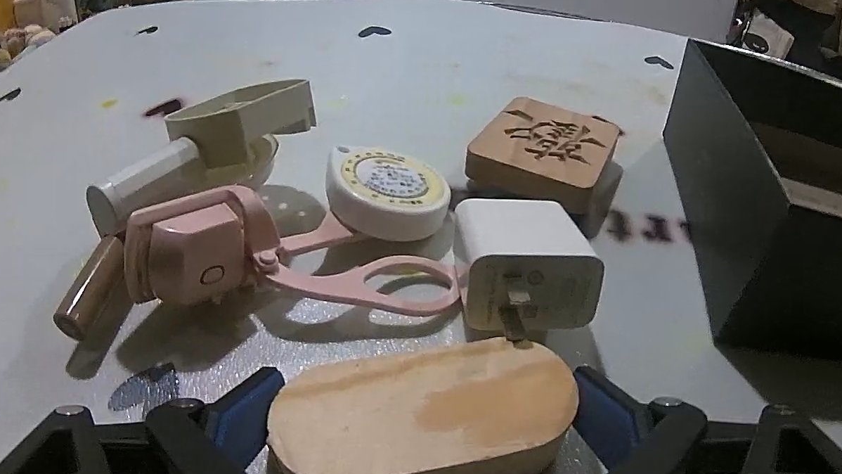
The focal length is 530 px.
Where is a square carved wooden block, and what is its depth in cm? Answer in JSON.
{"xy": [539, 150], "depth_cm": 24.1}
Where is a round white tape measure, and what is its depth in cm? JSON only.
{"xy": [383, 195], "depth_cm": 20.2}
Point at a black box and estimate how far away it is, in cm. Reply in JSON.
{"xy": [800, 176], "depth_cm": 27.5}
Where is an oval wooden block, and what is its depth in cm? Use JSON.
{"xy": [472, 417], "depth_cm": 13.0}
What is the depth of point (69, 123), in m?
0.300
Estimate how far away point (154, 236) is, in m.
0.153
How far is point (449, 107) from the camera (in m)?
0.312
